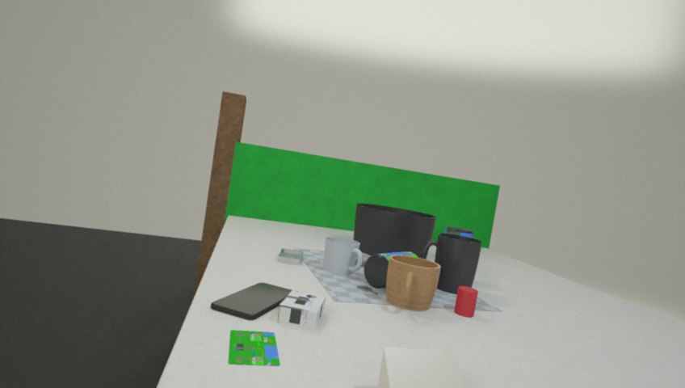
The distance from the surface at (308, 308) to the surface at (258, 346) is 9.7 cm.
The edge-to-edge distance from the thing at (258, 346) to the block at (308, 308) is 3.4 cm.
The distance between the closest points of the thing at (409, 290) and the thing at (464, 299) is 3.8 cm.
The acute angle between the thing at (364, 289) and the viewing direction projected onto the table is 41 deg.
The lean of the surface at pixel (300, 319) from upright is 0 deg.
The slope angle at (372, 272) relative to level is 90 deg.
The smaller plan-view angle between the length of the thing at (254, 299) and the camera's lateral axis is 72 deg.
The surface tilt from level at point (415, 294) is 84 deg.
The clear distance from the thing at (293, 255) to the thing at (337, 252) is 4.8 cm.
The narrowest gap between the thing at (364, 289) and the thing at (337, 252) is 5.7 cm.
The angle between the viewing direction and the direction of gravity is 87 deg.
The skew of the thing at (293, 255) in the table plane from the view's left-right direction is 87 deg.
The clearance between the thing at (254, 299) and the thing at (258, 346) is 3.4 cm.
